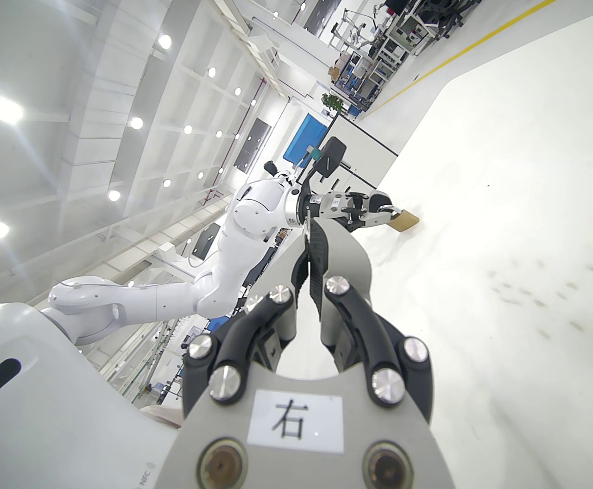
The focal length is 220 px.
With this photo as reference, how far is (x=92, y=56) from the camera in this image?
7.243ft

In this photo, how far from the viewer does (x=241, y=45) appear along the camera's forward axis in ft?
13.978

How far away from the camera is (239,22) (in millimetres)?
3388

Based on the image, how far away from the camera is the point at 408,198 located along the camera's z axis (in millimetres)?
418

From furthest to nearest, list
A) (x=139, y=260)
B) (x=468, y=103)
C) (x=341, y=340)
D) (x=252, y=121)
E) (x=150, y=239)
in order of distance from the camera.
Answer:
1. (x=252, y=121)
2. (x=150, y=239)
3. (x=139, y=260)
4. (x=468, y=103)
5. (x=341, y=340)

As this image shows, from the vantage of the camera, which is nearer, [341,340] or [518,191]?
[341,340]

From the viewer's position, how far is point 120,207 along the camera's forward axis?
153.90 inches

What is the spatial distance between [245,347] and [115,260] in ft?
18.375

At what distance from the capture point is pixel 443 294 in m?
0.242

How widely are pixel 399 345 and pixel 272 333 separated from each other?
4.2 cm

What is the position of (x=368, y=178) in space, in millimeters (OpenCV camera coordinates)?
(594, -482, 1877)

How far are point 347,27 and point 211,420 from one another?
21.802 ft

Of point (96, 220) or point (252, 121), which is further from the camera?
point (252, 121)

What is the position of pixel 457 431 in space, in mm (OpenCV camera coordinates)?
(125, 155, 159)

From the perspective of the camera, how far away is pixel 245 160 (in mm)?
6146

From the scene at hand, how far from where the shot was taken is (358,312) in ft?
0.247

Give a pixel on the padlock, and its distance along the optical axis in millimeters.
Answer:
(405, 219), 365 millimeters

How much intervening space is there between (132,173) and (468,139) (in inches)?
185.87
